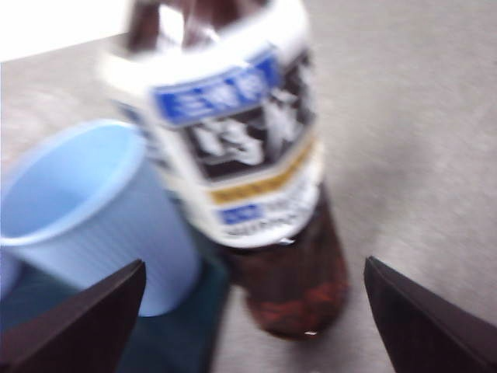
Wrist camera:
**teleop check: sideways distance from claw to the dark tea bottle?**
0.5 inches to the left

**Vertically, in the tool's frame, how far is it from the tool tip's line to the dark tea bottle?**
2.6 inches up

